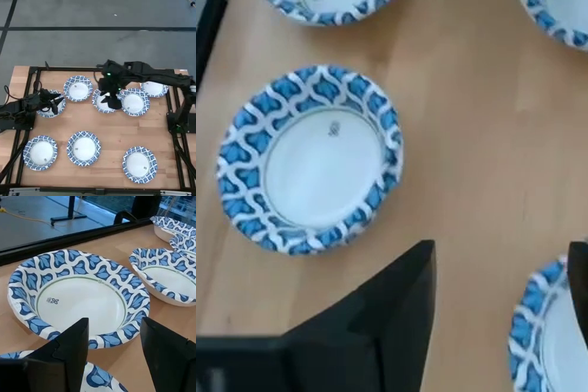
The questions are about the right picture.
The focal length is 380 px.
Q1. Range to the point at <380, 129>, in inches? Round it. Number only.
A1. 14

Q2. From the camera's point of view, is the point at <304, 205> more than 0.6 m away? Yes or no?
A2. No.

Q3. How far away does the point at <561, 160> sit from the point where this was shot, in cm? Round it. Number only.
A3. 34

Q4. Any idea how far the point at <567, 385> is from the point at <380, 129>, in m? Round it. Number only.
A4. 0.27

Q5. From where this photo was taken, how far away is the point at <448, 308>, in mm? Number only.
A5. 336

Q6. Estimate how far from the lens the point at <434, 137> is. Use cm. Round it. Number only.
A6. 38

